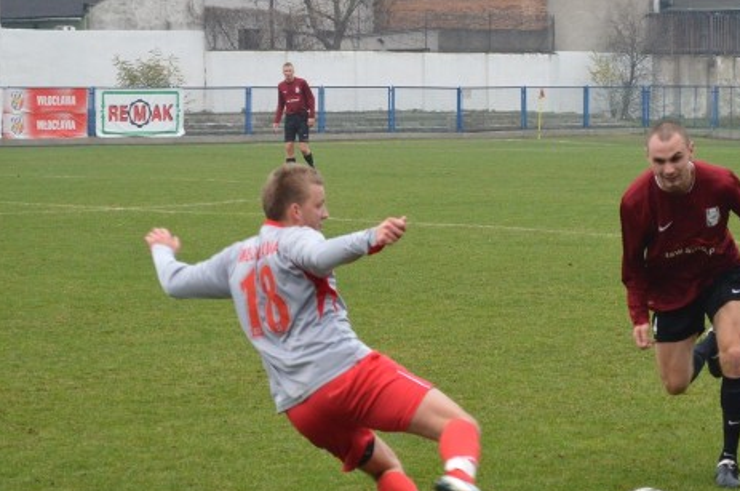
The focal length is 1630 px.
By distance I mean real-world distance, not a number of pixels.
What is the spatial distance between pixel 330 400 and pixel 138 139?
40508 millimetres

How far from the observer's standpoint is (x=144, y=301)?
46.8 feet

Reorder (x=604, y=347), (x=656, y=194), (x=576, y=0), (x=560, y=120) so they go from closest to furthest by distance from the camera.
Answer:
(x=656, y=194), (x=604, y=347), (x=560, y=120), (x=576, y=0)

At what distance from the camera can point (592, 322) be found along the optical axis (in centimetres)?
1277

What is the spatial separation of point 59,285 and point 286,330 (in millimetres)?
9348

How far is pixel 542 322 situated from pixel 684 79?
56592 millimetres

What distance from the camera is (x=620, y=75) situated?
68.9m

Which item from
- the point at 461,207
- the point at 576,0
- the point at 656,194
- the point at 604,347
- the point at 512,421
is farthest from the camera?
the point at 576,0

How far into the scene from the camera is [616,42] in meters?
71.4

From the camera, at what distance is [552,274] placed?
1585cm

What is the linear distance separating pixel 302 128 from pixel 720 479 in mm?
27000

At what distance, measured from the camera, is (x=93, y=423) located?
30.3 ft

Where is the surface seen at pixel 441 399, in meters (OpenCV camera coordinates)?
(0.28, 0.59, 6.29)

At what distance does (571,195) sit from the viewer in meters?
25.5

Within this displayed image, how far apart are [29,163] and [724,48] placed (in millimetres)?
40812

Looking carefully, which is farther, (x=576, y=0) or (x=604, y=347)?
(x=576, y=0)

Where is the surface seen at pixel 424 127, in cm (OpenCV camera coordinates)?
(188, -408, 5645)

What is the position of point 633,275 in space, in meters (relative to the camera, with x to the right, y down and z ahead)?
(1.29, 0.15, 7.95)

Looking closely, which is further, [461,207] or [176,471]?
[461,207]

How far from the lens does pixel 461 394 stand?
32.6 feet

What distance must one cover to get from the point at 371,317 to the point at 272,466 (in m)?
5.12

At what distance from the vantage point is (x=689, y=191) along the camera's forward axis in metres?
7.71
